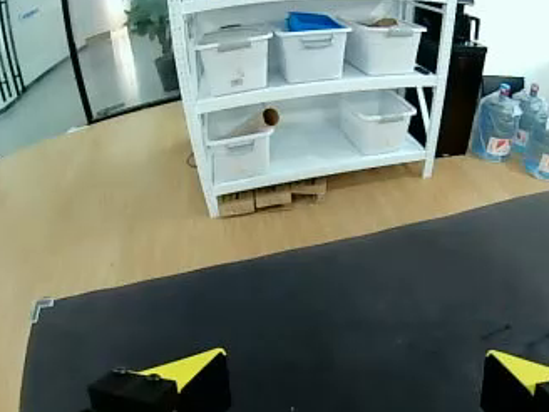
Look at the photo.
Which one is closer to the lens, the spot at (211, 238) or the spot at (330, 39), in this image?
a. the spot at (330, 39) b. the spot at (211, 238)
a

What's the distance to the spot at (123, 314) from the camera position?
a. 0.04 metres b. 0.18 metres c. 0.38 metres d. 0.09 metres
c

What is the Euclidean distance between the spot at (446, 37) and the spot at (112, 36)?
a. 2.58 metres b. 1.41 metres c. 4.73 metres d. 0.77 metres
a

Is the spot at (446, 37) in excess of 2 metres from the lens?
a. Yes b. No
b

